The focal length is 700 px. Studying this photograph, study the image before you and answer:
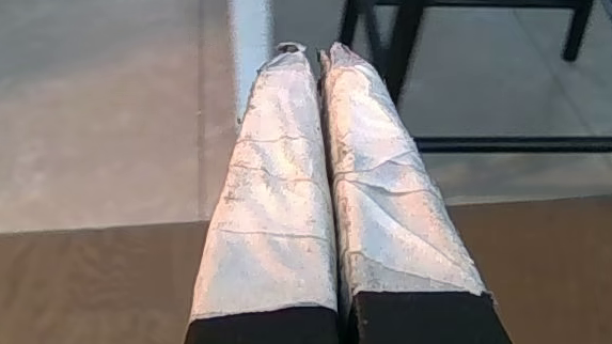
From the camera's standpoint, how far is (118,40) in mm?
1249

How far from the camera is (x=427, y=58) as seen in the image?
48.66 inches

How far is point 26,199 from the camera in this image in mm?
971

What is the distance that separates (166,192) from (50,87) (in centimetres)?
33.1

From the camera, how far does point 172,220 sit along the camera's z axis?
3.137 ft

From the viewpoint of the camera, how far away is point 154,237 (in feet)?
3.070

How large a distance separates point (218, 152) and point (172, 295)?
0.848 feet

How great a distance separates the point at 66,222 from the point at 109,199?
0.067 meters

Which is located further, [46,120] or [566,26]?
[566,26]

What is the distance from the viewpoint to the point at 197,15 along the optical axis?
1.313 meters

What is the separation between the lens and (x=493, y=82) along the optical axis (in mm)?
1196

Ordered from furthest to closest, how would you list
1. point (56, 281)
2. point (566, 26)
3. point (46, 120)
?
point (566, 26) → point (46, 120) → point (56, 281)

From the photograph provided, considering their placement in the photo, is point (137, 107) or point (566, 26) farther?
point (566, 26)

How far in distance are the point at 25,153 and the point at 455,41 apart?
773 mm

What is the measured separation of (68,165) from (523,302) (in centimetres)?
65.8

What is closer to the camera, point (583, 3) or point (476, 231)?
point (476, 231)

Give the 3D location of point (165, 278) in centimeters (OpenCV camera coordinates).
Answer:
(-18.1, 13.4, 89.2)

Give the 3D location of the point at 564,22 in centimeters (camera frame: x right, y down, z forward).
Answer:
(48.8, -28.5, 132.6)

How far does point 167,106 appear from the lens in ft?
3.682

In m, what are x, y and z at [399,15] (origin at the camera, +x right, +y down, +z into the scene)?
(0.105, -0.176, 0.772)

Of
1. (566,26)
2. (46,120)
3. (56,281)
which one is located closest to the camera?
(56,281)

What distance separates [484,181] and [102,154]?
56.9 centimetres

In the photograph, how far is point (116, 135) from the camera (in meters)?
1.067
